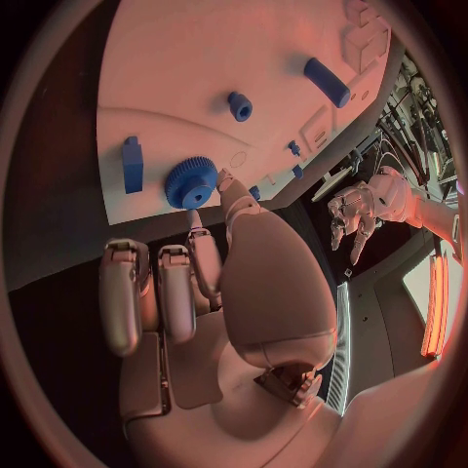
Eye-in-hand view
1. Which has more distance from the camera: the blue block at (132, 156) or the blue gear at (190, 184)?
blue gear
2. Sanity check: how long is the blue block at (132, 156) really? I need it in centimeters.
3.1
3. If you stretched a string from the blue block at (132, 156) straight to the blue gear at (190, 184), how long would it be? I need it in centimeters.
6.4
